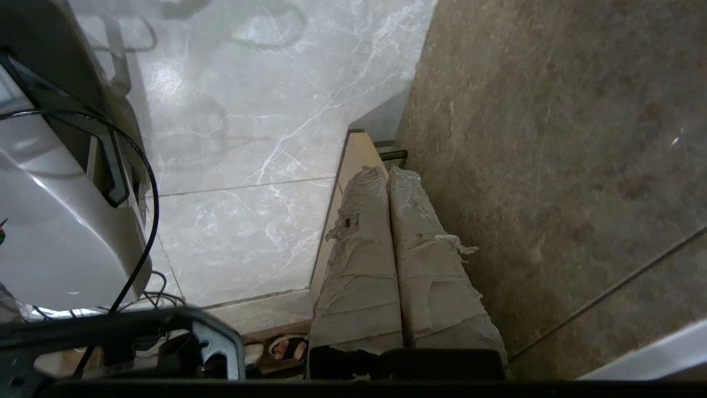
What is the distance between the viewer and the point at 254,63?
0.581 meters

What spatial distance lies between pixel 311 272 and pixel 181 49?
0.653 metres

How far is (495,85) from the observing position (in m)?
0.497

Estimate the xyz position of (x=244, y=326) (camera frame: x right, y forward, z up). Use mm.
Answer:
(-327, 1049, -367)

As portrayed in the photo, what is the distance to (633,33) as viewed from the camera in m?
0.328

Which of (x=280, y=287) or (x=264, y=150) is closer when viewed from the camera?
(x=264, y=150)

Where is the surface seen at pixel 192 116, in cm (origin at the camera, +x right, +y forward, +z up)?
(-28.1, 61.1, 14.5)

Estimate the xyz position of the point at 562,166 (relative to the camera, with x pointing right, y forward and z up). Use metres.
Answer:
(0.237, 0.412, 0.041)

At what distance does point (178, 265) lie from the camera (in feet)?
2.649

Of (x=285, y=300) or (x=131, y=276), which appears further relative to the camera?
(x=285, y=300)

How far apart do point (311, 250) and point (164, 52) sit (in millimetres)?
569

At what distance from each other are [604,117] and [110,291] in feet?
2.101

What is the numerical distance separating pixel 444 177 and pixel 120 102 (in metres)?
0.545

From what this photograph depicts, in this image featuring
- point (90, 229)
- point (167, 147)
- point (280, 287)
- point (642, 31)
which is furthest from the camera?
point (280, 287)

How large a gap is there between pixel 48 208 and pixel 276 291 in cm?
67.9

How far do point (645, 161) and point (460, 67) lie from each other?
30.8 centimetres

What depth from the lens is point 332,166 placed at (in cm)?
78.5

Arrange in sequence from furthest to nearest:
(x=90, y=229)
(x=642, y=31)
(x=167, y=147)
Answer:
1. (x=167, y=147)
2. (x=90, y=229)
3. (x=642, y=31)

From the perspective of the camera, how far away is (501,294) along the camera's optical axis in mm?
540

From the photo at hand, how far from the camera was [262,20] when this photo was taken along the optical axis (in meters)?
0.536

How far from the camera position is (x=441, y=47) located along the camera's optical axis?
60.1 cm

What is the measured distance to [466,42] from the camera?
0.539 m

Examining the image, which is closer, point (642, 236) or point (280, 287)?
point (642, 236)
